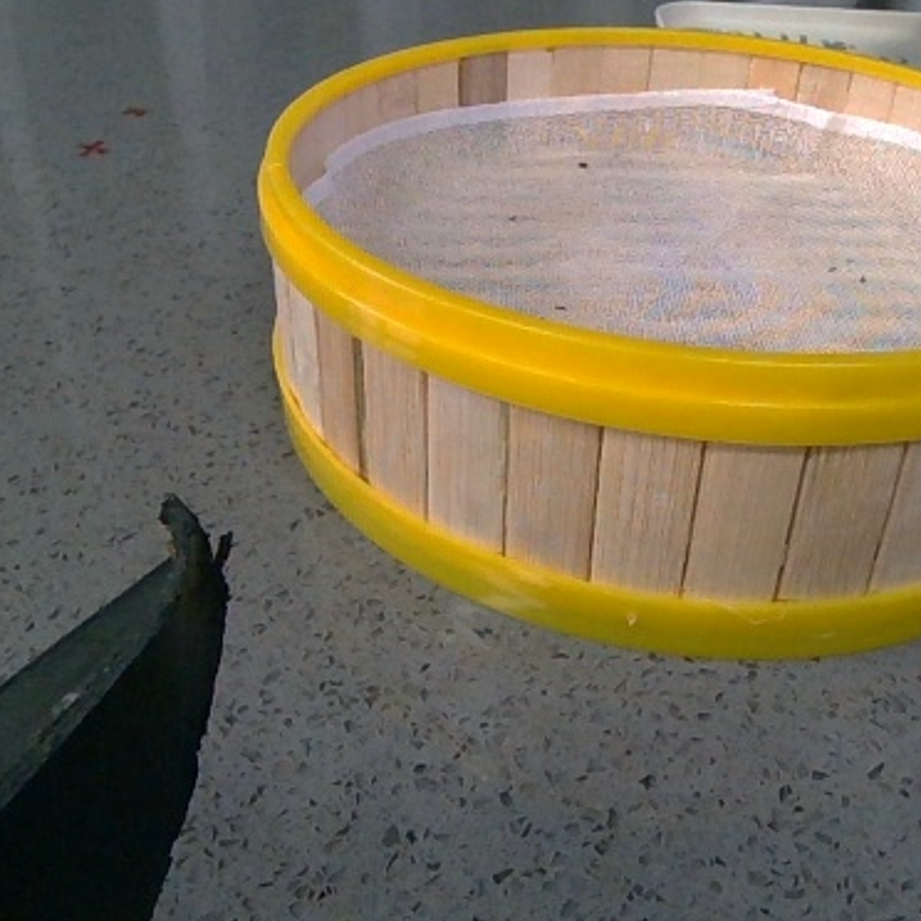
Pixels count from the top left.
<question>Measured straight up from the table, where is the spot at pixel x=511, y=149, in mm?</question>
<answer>34 millimetres</answer>
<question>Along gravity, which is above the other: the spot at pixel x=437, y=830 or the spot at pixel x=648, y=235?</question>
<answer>the spot at pixel x=648, y=235</answer>
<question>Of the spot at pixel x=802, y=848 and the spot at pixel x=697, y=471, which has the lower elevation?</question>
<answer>the spot at pixel x=802, y=848</answer>
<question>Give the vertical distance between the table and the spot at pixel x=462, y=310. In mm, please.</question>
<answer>65 millimetres</answer>
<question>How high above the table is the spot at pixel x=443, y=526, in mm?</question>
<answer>17 millimetres</answer>
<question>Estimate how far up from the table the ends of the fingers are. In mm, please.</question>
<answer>77 millimetres</answer>
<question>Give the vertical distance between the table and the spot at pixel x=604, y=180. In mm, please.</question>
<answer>30 millimetres</answer>
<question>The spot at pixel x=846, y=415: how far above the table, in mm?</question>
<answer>59 millimetres</answer>
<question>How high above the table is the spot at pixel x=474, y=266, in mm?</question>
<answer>29 millimetres</answer>
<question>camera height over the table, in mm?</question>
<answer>149 millimetres</answer>
